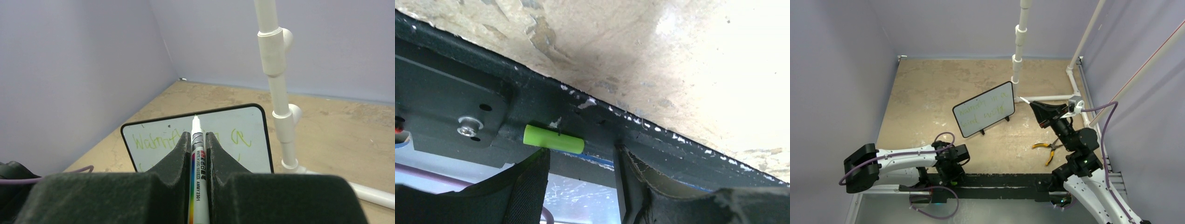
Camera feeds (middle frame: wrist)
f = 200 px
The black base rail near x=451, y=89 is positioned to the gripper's left.
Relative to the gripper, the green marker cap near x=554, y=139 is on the left.
